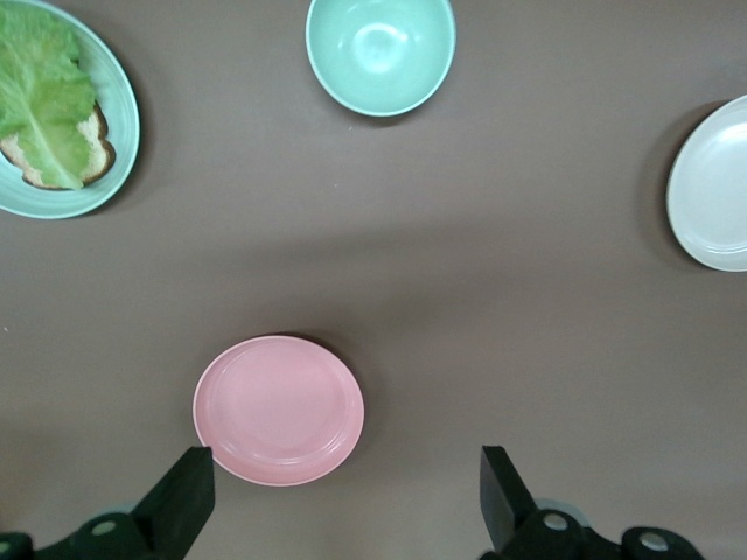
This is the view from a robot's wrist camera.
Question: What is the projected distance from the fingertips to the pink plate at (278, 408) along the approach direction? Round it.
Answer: 0.38 m

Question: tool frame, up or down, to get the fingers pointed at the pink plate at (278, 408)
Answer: down

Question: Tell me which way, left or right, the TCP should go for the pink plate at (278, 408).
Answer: left

